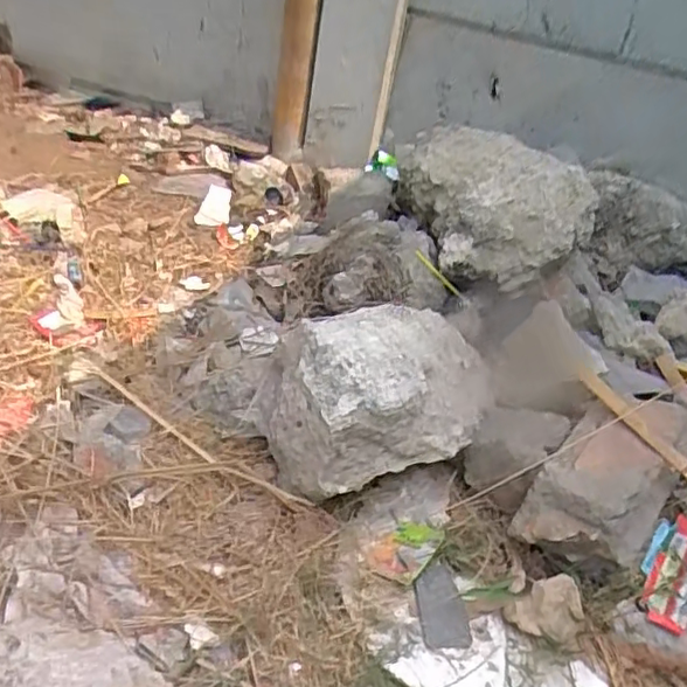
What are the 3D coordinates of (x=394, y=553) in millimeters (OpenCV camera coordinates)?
(68, 280, 907)

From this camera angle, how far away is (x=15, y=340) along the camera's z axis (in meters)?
1.096

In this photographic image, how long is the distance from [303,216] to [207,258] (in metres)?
0.258

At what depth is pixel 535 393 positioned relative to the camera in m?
1.008

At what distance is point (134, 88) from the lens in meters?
1.490

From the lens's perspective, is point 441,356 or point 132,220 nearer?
point 441,356

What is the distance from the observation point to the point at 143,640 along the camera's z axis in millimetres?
779

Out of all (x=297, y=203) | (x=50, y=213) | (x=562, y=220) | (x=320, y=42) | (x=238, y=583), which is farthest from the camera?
(x=320, y=42)

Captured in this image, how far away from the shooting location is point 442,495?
100.0 cm

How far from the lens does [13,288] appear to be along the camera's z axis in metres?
1.159

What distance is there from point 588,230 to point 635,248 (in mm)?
266

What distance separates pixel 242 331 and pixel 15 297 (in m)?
0.388

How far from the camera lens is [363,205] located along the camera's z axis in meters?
1.443

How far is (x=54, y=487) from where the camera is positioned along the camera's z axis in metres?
0.898

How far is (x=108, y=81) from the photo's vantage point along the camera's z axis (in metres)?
1.462

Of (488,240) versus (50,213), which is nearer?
(488,240)

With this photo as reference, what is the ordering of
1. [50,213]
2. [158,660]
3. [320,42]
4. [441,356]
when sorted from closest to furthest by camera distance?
1. [158,660]
2. [441,356]
3. [50,213]
4. [320,42]

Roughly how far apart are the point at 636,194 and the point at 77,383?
116.4 centimetres

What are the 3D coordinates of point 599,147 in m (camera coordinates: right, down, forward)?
(0.580, -0.443, 1.537)

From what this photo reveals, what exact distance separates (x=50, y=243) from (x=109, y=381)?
1.103ft

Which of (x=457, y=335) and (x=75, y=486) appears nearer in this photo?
(x=75, y=486)

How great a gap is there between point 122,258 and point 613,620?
99.8 centimetres

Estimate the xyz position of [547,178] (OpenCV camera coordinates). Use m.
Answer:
(0.367, -0.298, 1.224)
